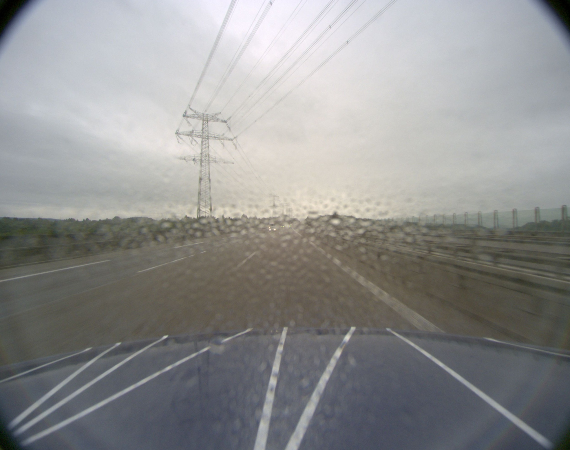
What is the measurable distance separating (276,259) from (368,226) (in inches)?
2363

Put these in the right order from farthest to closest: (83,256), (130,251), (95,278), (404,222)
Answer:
(404,222), (130,251), (83,256), (95,278)

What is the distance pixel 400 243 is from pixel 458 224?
27216 millimetres

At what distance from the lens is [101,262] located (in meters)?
10.8

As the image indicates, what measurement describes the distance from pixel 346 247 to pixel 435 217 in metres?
30.1

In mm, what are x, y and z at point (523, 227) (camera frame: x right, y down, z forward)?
(25514, 67, 21508)

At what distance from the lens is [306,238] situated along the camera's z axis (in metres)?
24.0

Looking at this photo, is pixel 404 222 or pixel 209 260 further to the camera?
pixel 404 222

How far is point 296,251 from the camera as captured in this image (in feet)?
42.4

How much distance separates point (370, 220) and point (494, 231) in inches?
1499

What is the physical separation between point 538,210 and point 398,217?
26.0m

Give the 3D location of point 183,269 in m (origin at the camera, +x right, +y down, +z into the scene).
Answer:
(-4.32, 1.78, 8.42)

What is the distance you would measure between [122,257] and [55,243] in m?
5.07

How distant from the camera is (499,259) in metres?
5.56

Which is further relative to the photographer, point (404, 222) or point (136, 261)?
point (404, 222)

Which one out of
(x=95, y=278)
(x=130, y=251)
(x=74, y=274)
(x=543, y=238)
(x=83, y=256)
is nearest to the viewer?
(x=95, y=278)

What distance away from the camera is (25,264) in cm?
1040

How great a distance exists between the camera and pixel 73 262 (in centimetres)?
1095

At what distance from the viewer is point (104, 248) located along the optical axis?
16566 mm

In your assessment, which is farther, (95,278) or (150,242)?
(150,242)

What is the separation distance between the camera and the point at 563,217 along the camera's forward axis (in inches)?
728

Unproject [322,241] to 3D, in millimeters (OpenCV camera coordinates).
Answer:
(3527, 1347, 19290)

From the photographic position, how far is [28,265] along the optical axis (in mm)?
10483
